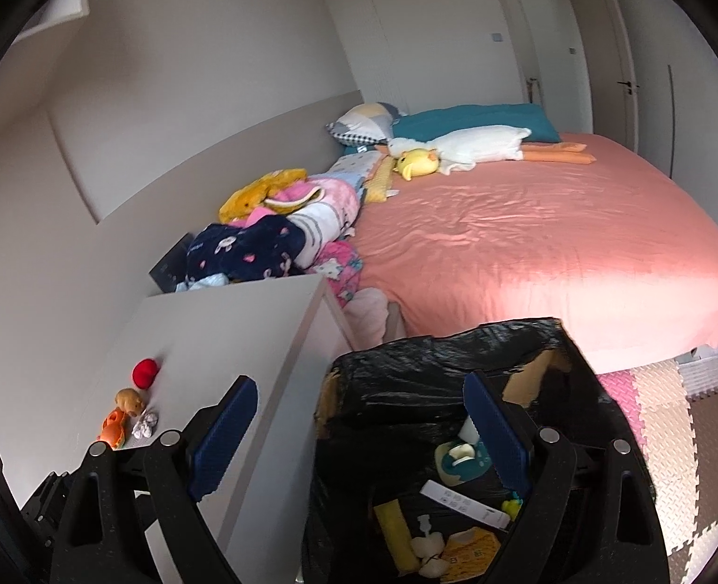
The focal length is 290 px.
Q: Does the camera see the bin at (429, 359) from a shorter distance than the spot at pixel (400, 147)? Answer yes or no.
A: Yes
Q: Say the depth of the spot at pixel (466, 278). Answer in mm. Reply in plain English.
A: The distance between the camera and the spot at pixel (466, 278) comes out to 712 mm.
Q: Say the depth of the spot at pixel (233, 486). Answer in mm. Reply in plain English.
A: The estimated depth of the spot at pixel (233, 486) from the camera is 184 mm.
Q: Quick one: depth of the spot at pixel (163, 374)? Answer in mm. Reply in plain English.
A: Relative to the camera, the spot at pixel (163, 374) sits at a depth of 320 mm.
